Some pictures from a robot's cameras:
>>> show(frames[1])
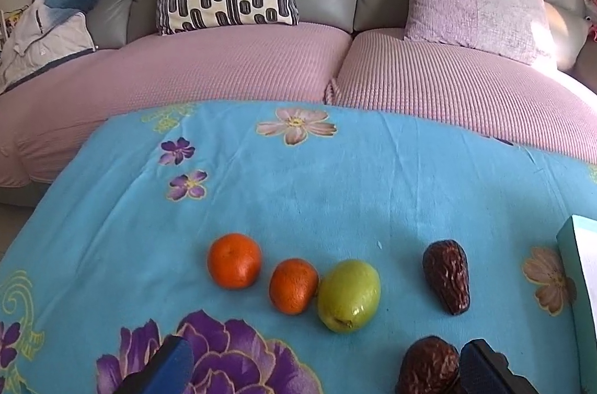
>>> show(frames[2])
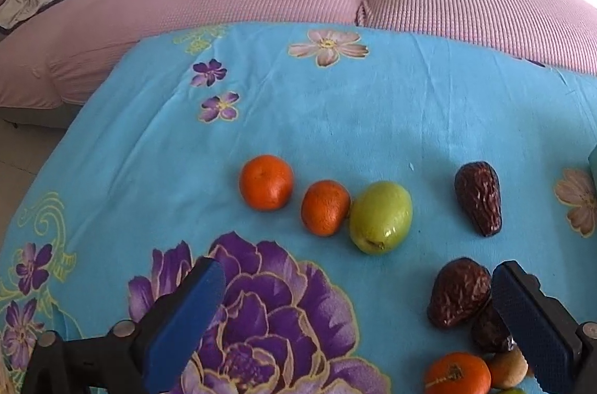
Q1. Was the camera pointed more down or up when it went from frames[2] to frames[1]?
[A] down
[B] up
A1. [B]

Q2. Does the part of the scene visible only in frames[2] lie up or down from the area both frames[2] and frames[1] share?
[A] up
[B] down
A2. [B]

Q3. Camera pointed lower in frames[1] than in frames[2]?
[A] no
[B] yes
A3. [A]

